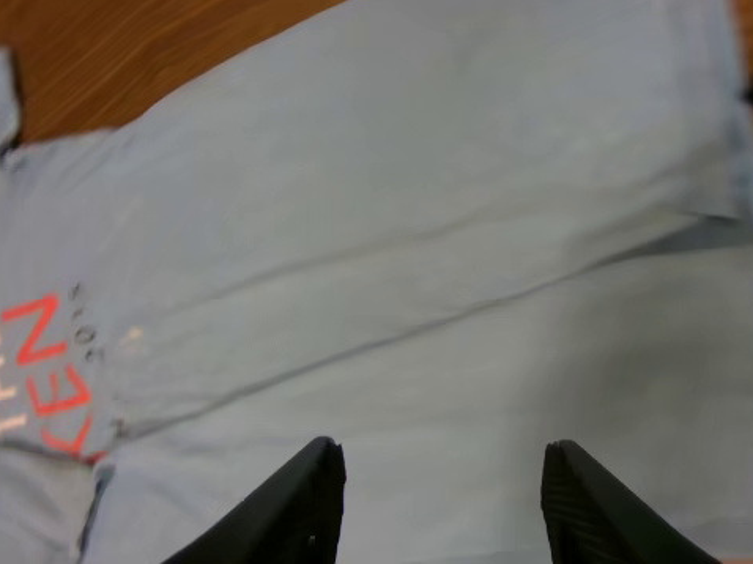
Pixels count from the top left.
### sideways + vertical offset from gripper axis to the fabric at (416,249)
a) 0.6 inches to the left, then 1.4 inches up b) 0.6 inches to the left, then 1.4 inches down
b) 0.6 inches to the left, then 1.4 inches down

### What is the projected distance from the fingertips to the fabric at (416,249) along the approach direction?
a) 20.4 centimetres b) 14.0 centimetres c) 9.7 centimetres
a) 20.4 centimetres

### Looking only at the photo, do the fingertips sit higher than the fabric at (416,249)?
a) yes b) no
b) no

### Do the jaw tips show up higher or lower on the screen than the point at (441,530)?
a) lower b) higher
b) higher

